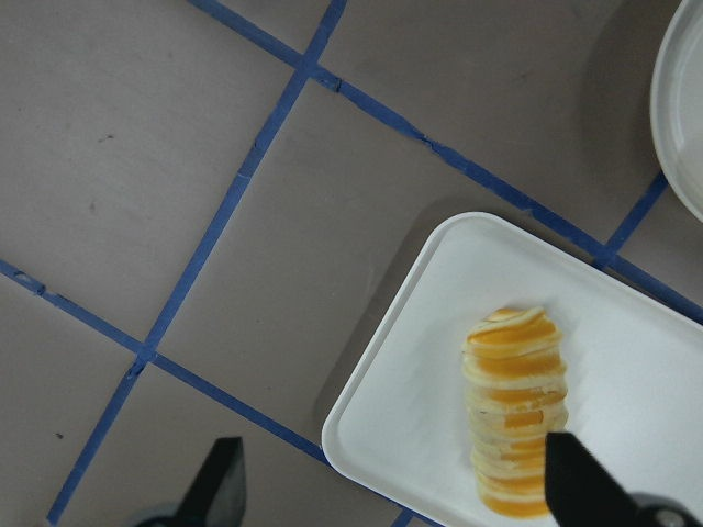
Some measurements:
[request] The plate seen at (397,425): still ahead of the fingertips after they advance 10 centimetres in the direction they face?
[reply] yes
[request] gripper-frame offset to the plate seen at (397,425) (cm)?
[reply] right by 2.0 centimetres / down by 8.6 centimetres / forward by 21.1 centimetres
